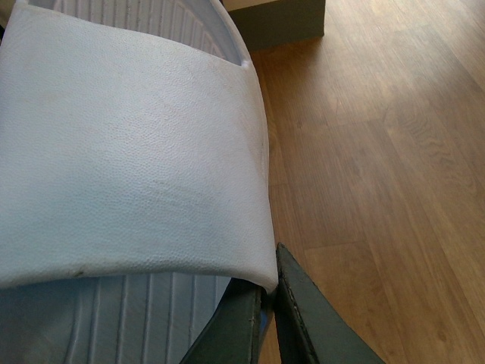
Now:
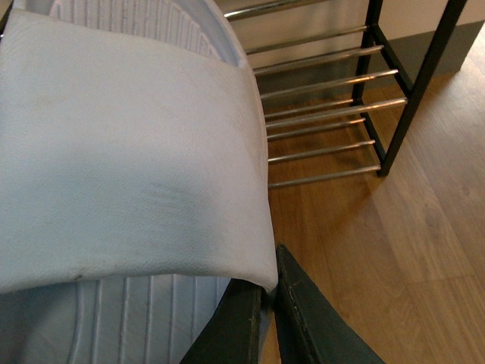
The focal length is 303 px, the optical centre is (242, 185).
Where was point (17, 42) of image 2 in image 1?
moved
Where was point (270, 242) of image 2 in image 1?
on the gripper
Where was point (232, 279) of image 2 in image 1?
on the gripper
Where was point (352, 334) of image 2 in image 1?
on the gripper
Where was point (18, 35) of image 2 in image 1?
moved
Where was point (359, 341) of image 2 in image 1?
on the gripper
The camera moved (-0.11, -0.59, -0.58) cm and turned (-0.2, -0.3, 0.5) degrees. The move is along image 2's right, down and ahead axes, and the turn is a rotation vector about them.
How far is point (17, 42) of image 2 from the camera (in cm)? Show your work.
Match in image 1: it moved, so can't triangulate
Estimated depth ≈ 7.8 cm
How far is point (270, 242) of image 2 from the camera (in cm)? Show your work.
Match in image 1: it moves with the camera, so can't triangulate
Estimated depth ≈ 8.5 cm
